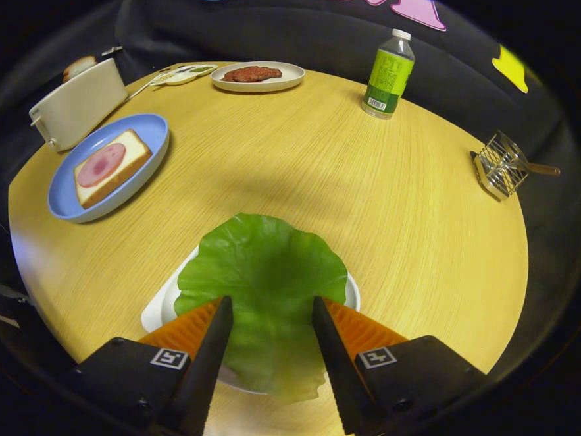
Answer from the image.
<question>Need to know if the round wooden table at 310,164 is further from the camera than the white plate at 287,81.</question>
<answer>No.</answer>
<question>How far does the lettuce at 260,276 sit from the white plate at 287,81? Measure in cm. Use a full sentence.</question>
<answer>The 3D distance between the white plate at 287,81 and the lettuce at 260,276 comes to 38 centimetres.</answer>
<question>For the meat patty at 252,74 and the green-labelled bottle at 389,73, whose distance to the camera is larger? Use a full sentence.</question>
<answer>Depth comparison of the meat patty at 252,74 and the green-labelled bottle at 389,73: the farther is the meat patty.</answer>
<question>Is the small sauce dish at 181,75 nearer than 20 centimetres to the camera or not?</question>
<answer>No.</answer>
